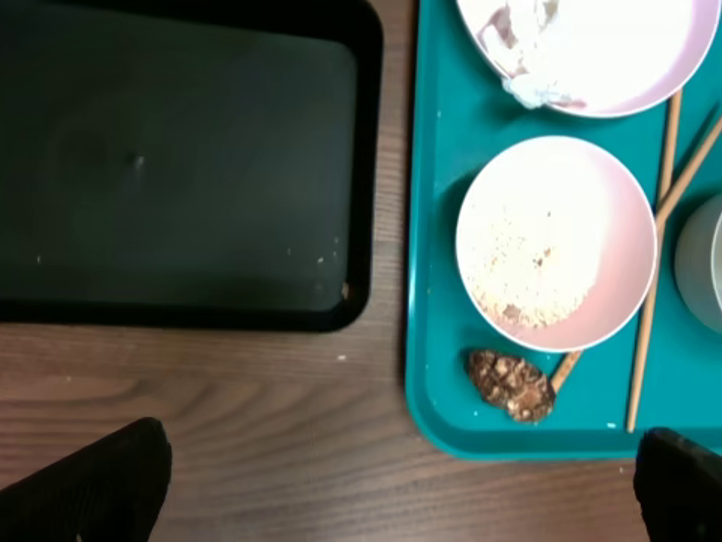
- Let me know the depth of the spot at pixel [585, 289]. Answer in centimeters. Roughly is fine. Format: JSON
- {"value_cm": 29}
- What's the distance from my viewpoint to the spot at pixel [561, 48], in centimeters? Roughly is fine. Format: JSON
- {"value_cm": 30}
- Depth of the spot at pixel [420, 357] from the viewer, in centimeters? Roughly is fine. Format: JSON
- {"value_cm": 30}
- How far would I have to move to get from the spot at pixel [585, 289] to the spot at pixel [385, 333] in a straight line, in centimeters? Roughly is fine. Format: JSON
- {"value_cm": 13}
- Work out how far the spot at pixel [142, 196] is from the camera's viewpoint. Answer in centimeters. Roughly is fine. Format: JSON
- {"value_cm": 29}
- Is the spot at pixel [340, 321] more than 62 centimetres from where the picture was taken? Format: JSON
- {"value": false}
- Quick sanity check: the spot at pixel [385, 333] more than 60 centimetres out from the camera? Format: JSON
- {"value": false}
